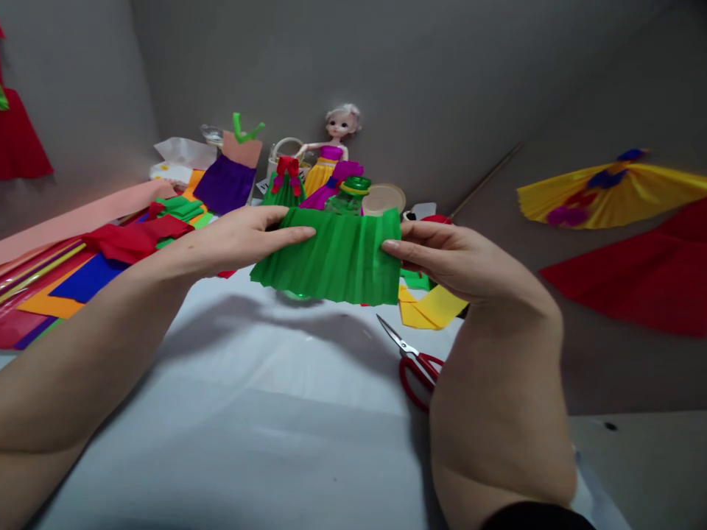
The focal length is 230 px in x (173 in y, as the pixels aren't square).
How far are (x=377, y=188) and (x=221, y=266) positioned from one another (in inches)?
21.93

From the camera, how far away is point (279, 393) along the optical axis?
23.9 cm

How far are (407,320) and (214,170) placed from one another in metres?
0.544

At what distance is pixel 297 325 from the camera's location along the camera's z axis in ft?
1.057

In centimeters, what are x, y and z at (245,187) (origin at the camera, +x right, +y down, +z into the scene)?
(-23.0, -22.5, 45.1)

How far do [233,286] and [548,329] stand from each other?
0.349m

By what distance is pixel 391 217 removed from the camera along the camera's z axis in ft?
0.768

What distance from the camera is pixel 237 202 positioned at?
0.454 m

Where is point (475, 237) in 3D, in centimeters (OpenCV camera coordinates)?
(9.7, -3.1, 23.3)

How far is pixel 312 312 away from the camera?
35.3 centimetres

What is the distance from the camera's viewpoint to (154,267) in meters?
0.123

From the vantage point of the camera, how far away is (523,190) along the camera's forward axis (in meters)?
0.521

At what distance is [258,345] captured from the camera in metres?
0.273

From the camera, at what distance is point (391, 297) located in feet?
0.901

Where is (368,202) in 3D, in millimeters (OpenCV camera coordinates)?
(32, -224, 653)

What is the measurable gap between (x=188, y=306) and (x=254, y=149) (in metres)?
0.408

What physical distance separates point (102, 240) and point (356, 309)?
1.373ft

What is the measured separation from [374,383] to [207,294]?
27.3cm
